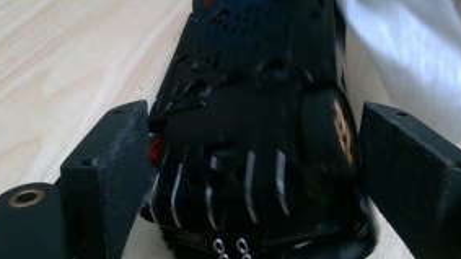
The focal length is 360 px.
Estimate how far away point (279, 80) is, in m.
0.090
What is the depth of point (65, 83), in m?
0.160
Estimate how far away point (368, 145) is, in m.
0.091
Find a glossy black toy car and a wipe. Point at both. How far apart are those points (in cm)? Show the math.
Glossy black toy car: pixel (258, 206), depth: about 7.6 cm
Wipe: pixel (425, 49), depth: about 12.0 cm
Gap in the image plane: about 7.4 cm
Depth gap = 12.0 - 7.6 = 4.4 cm
Distance = sqrt(gap in the image plane^2 + depth gap^2) = sqrt(7.4^2 + 4.4^2) = 8.6 cm
